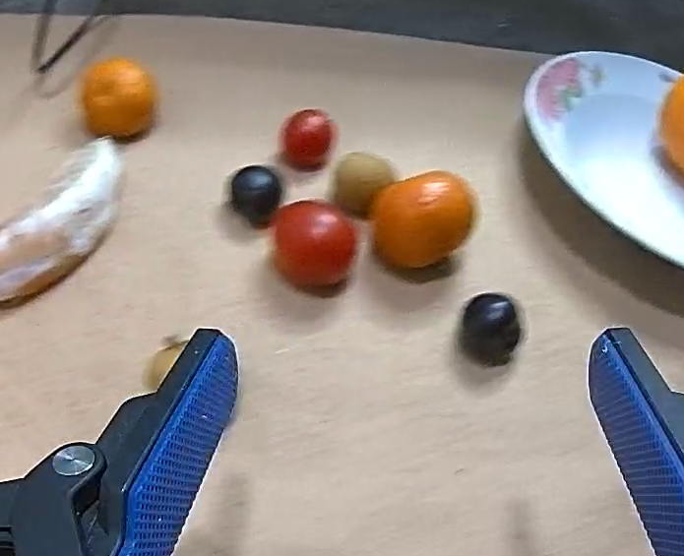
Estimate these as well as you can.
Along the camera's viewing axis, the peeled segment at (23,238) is 19 cm out.
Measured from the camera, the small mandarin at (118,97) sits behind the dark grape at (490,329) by 4 cm.
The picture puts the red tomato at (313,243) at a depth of 21 cm.
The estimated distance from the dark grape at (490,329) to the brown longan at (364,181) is 8 cm.
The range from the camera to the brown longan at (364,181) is 24 cm.
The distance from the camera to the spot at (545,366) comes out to 22 cm.
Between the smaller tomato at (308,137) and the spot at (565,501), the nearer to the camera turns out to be the spot at (565,501).
